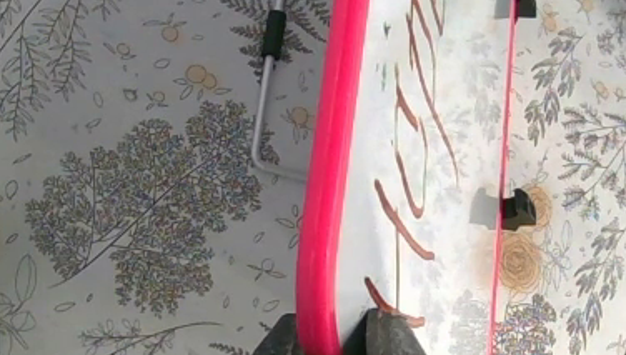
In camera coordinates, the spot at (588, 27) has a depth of 0.529 m.
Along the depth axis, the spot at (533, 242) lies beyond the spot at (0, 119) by 0.119 m.
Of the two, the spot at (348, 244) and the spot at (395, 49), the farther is the spot at (395, 49).
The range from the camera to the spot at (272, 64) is 0.399 m.
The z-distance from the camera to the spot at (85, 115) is 0.349 m.
